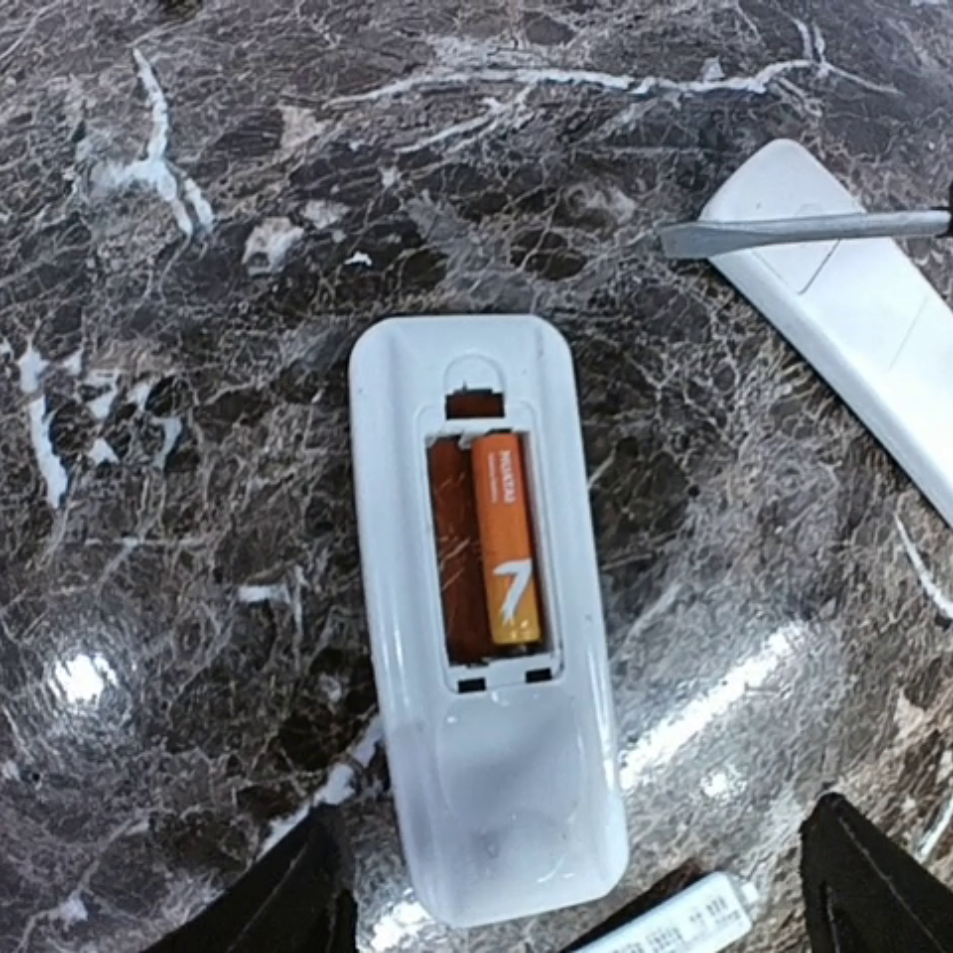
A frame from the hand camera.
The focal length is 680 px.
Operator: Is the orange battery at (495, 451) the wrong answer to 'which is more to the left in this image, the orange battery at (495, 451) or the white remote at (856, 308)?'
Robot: No.
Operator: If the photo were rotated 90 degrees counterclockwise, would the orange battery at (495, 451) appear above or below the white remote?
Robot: Below.
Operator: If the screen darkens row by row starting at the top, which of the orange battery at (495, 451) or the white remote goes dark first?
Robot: The white remote.
